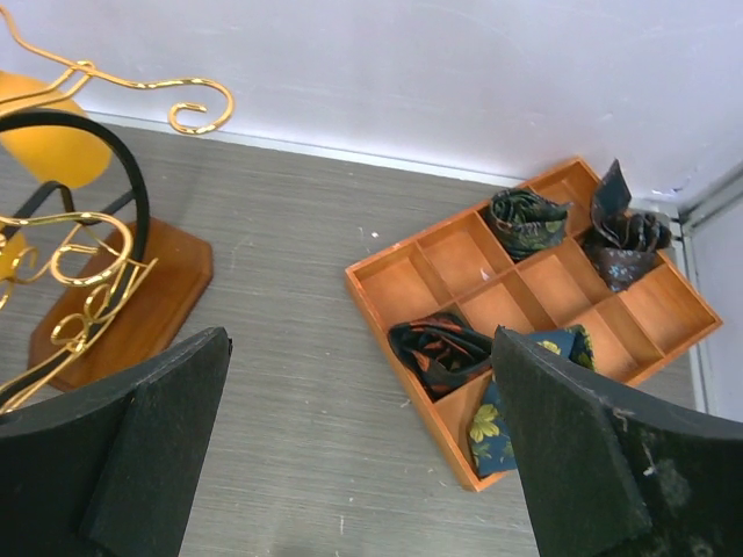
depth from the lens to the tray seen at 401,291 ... 0.545 m.
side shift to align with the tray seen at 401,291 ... Right by 0.045 m.
